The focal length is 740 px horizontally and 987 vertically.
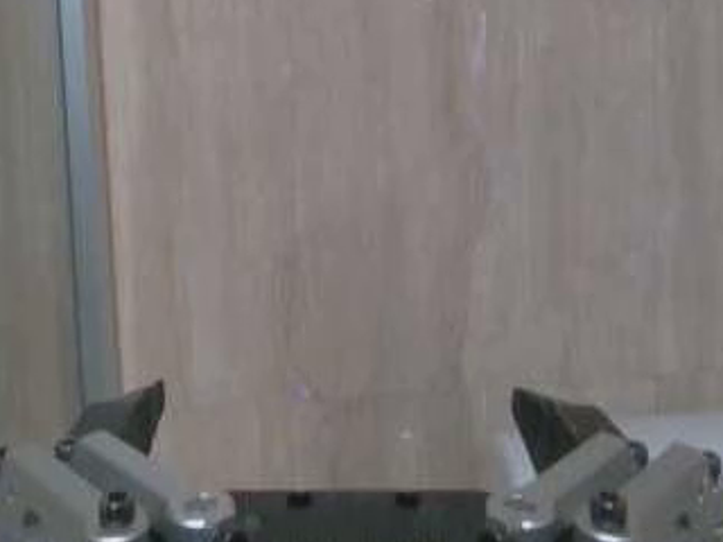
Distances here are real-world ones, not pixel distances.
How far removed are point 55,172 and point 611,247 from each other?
0.572 metres

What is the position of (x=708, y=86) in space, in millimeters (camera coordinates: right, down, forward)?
(357, -144, 767)

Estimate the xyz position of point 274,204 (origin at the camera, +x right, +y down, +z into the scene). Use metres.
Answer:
(-0.093, -0.053, 0.759)

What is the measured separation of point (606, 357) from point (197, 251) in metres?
0.443

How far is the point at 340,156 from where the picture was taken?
755mm

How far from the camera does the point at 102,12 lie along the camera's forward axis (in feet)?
2.382

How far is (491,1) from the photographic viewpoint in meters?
0.741

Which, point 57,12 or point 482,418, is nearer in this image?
point 57,12

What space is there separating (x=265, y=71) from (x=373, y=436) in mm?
314

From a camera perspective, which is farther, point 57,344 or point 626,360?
point 626,360

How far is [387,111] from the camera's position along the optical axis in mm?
751

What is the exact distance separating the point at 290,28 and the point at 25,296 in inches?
12.65

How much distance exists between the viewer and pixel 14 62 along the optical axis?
0.630m

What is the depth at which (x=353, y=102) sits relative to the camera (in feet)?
2.454

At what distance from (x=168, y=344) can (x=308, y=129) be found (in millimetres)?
227

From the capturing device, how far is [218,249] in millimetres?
763

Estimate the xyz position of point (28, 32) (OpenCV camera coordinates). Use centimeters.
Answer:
(-31.5, -16.8, 65.4)

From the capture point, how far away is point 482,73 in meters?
0.750

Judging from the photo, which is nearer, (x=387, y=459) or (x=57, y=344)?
(x=57, y=344)

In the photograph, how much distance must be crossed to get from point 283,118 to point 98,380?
0.275 meters

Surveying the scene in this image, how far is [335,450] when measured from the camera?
801 mm
